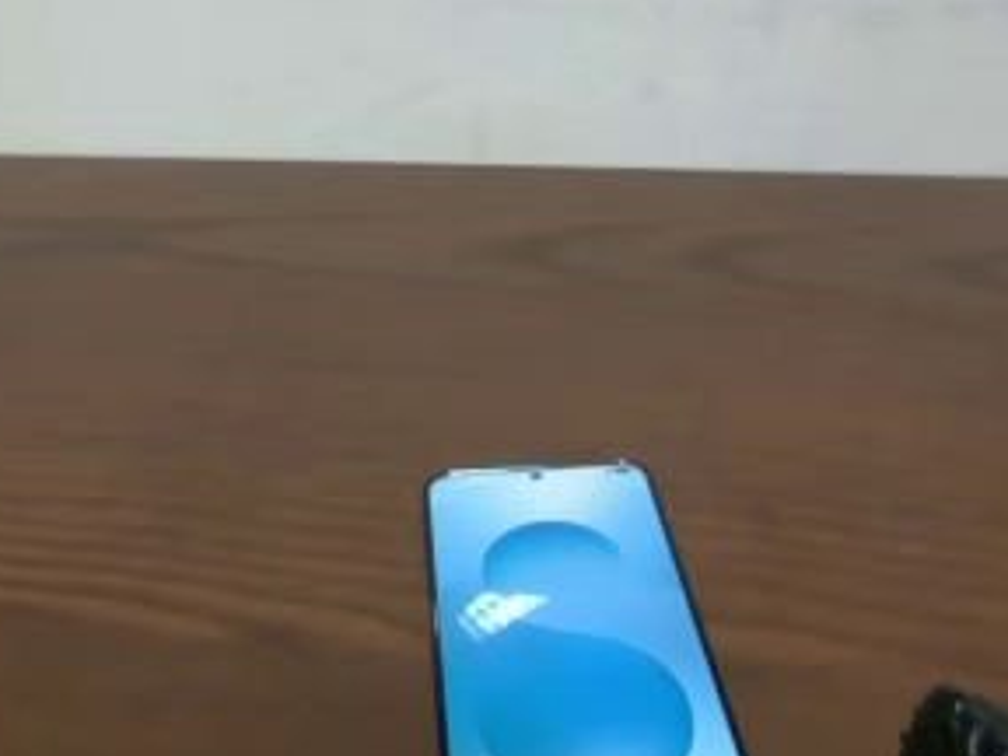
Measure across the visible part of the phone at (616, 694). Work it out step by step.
True span ≈ 7.3 cm
Edge pixels: (440, 707), (720, 687)
Span in the image = sqrt((720 - 440)^2 + (707 - 687)^2) = 281 px
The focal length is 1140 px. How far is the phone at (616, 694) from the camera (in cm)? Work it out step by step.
Distance = focal length * true span / span in the image = 1140 * 7.3 / 281 = 29.6 cm
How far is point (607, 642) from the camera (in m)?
0.312
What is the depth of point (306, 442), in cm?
40.9
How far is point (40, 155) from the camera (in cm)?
65.0
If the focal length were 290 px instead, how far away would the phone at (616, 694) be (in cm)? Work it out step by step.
Distance = focal length * true span / span in the image = 290 * 7.3 / 281 = 7.5 cm
